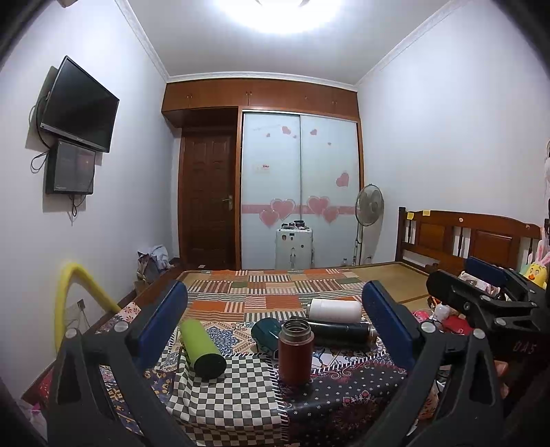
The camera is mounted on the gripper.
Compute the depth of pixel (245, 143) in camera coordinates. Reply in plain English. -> Estimated at 2330 millimetres.
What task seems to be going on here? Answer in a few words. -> picking up or arranging cups and bottles
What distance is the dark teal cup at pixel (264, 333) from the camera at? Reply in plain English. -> It's about 402 millimetres away.
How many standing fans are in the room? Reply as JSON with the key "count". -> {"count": 1}
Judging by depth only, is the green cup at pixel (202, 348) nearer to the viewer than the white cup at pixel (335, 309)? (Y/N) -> Y
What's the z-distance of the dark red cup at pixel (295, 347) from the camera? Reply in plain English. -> It's roughly 288 millimetres from the lens.
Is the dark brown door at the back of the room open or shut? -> shut
